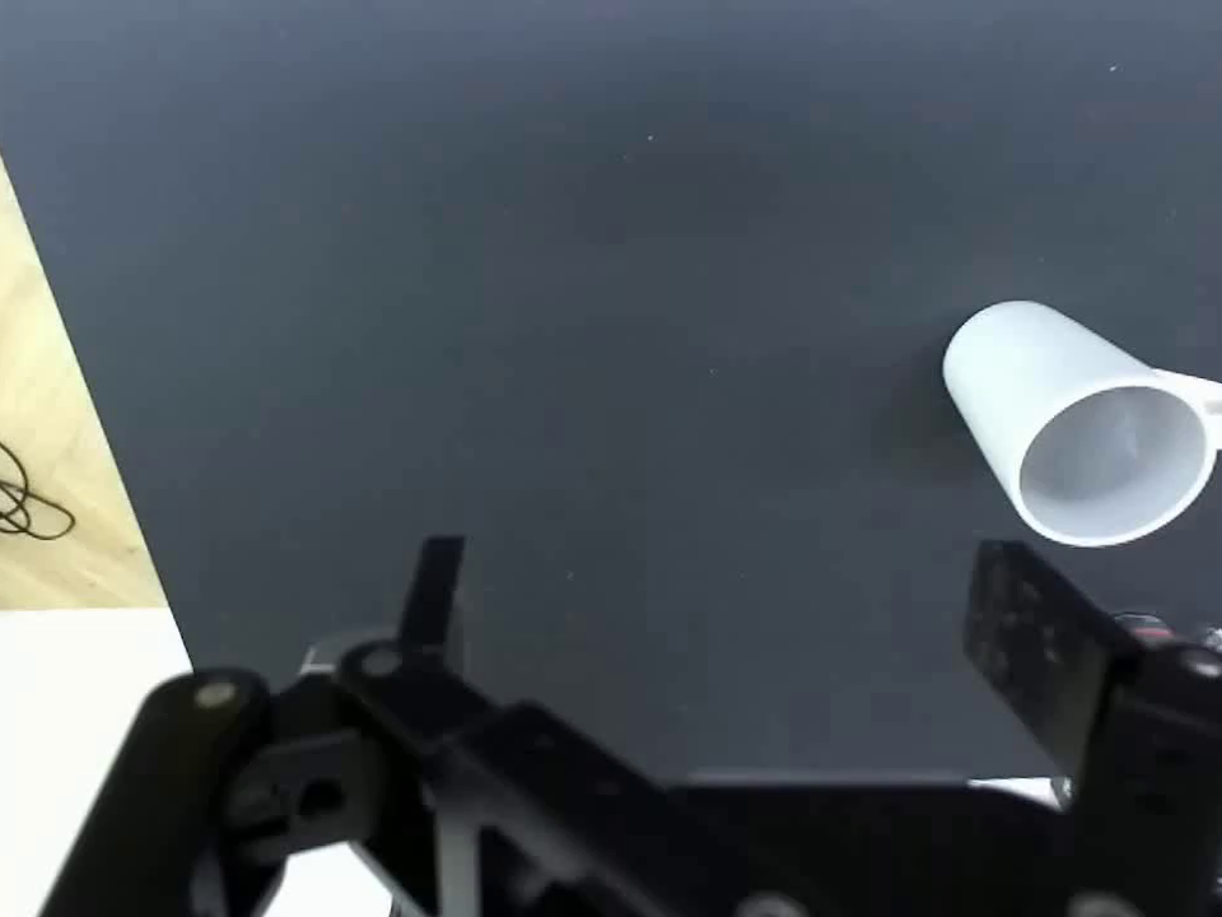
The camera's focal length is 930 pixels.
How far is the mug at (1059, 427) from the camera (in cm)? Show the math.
Actual span ≈ 13.6 cm
Edge pixels: (944, 377), (1201, 489)
Span in pixels = √((1201 - 944)² + (489 - 377)²) = 280 px
Depth = focal length · actual span / span in pixels = 930 · 13.6 / 280 = 45.2 cm
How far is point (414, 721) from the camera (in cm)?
10.4
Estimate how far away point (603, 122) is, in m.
0.49
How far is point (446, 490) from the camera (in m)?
0.60
